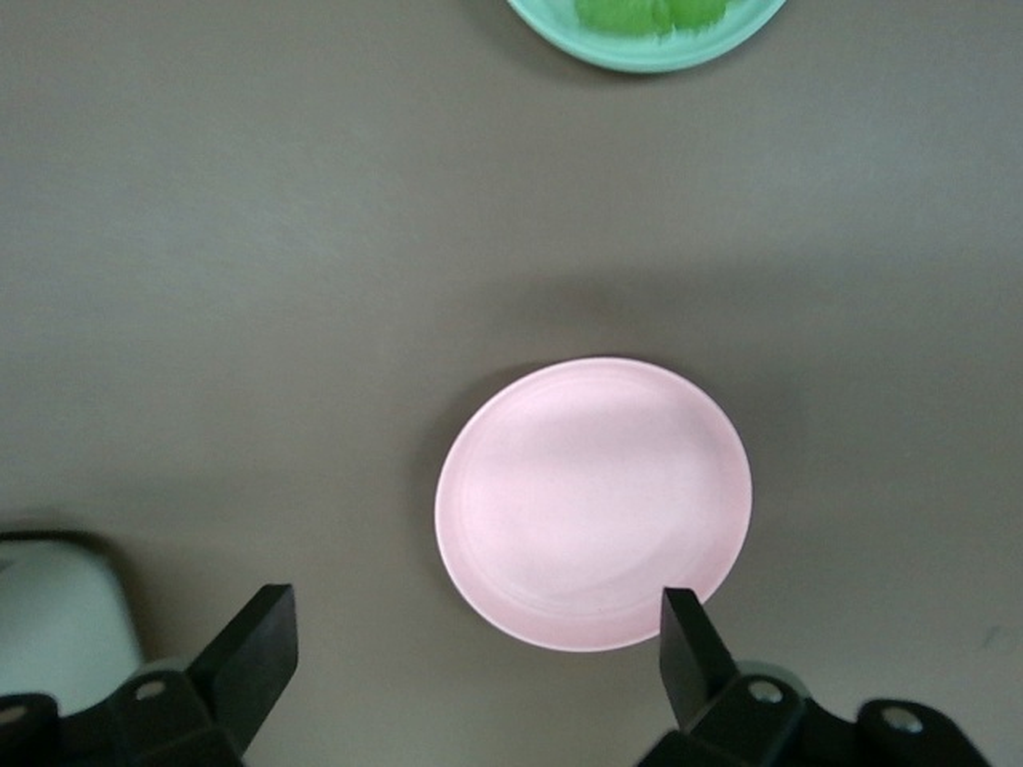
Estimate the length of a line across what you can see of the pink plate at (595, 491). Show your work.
Real size ≈ 20.2 cm
Edges: (462, 594), (722, 411)
Size in the image = √((722 − 462)² + (594 − 411)²) = 318 px
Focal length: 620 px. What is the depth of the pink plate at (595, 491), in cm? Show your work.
Depth = focal length × real size / size in the image = 620 × 20.2 / 318 = 39.4 cm
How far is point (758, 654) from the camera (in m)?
0.45
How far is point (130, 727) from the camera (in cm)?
9.4
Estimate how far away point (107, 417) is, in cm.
37.3
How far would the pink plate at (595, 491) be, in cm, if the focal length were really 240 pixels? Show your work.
Depth = focal length × real size / size in the image = 240 × 20.2 / 318 = 15.2 cm
